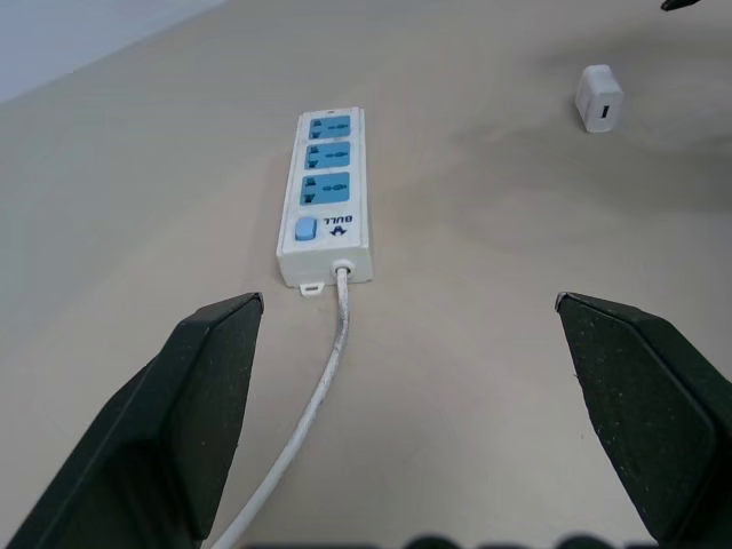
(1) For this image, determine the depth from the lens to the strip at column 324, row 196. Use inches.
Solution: 12.0 in
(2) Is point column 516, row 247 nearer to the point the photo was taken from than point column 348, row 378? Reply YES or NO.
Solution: NO
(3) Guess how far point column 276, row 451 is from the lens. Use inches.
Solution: 9.1 in
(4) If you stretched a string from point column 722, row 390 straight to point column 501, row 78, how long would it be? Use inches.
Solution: 18.4 in
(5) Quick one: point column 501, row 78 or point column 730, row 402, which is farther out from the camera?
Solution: Point column 501, row 78
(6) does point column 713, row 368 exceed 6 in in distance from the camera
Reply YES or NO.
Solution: NO
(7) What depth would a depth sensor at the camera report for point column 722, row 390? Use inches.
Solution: 2.5 in
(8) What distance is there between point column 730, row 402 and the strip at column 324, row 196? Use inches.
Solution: 10.4 in
